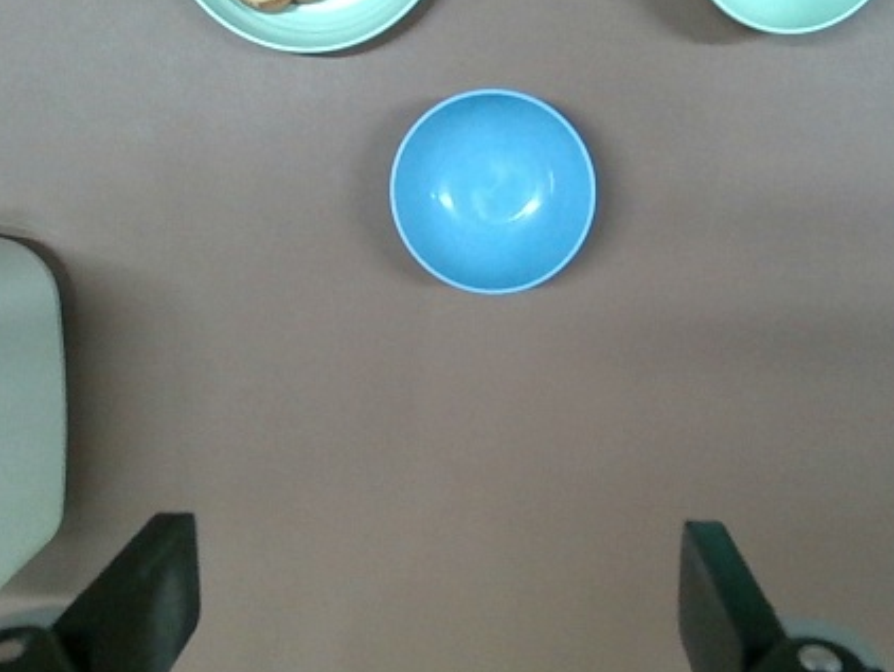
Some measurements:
### My fingers vs the blue bowl at (492, 172): how far apart, left to right?
1.0 cm right

### remaining gripper advance to the blue bowl at (492, 172)?
42.6 cm

### What's the vertical misalignment between the gripper heading and the blue bowl at (492, 172), seen in the wrist cam?
8.3 cm up

